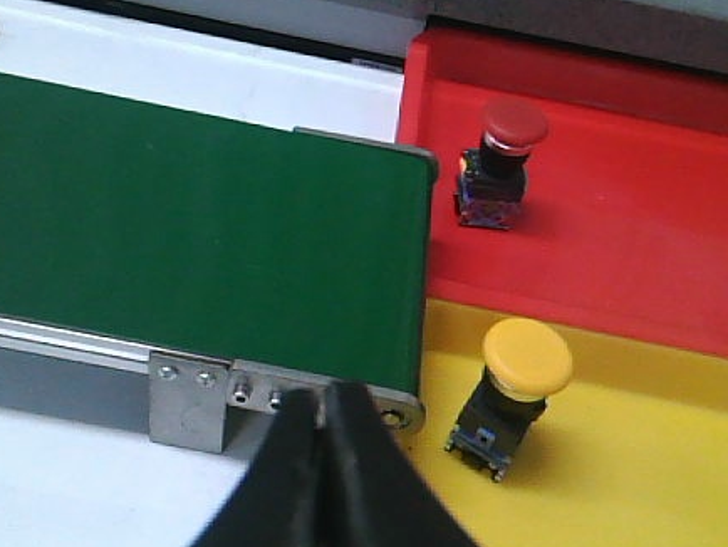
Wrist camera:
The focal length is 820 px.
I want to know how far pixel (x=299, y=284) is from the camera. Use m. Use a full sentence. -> The camera is separated from pixel (x=299, y=284) by 0.364 meters.
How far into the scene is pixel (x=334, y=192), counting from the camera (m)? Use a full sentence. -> The range from the camera to pixel (x=334, y=192) is 0.405 meters.
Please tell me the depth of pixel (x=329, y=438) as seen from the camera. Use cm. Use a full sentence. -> The distance from the camera to pixel (x=329, y=438) is 9.7 centimeters.
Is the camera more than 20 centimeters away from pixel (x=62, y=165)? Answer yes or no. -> yes
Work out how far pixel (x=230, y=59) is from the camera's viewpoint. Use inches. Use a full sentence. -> Relative to the camera, pixel (x=230, y=59) sits at a depth of 23.1 inches.
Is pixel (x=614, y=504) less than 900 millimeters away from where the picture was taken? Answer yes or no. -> yes
